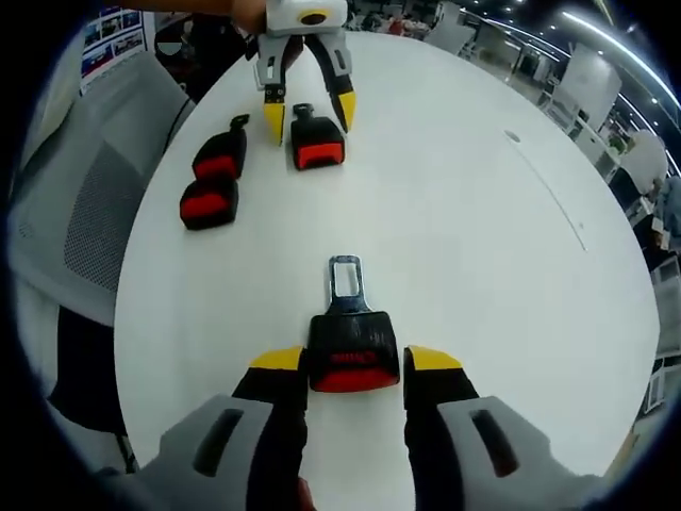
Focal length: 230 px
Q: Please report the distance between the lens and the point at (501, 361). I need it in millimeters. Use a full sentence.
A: The distance from the camera to the point at (501, 361) comes out to 135 millimeters.
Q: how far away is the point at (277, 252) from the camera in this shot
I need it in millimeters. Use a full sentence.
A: The point at (277, 252) lies at roughly 170 millimeters from the camera.
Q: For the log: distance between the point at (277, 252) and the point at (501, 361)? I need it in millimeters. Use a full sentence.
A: The actual distance between the point at (277, 252) and the point at (501, 361) is close to 203 millimeters.
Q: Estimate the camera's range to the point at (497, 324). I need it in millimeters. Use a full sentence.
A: The distance between the lens and the point at (497, 324) is 151 millimeters.
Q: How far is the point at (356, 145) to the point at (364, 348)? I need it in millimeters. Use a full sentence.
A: The vector from the point at (356, 145) to the point at (364, 348) has a length of 225 millimeters.
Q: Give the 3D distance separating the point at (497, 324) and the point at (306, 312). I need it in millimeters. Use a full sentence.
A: As the crow flies, the point at (497, 324) to the point at (306, 312) is 154 millimeters.
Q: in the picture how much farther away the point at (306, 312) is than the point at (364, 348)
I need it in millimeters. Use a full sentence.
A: Taking the point at (364, 348) as the reference, the point at (306, 312) is farther away by 36 millimeters.
